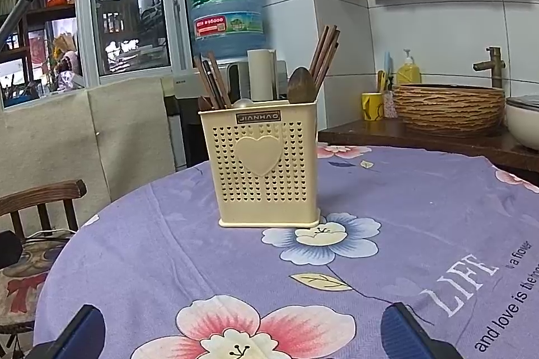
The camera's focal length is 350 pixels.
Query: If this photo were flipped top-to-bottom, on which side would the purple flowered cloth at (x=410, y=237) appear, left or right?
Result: right
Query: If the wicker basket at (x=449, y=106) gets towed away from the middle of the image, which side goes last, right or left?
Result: left
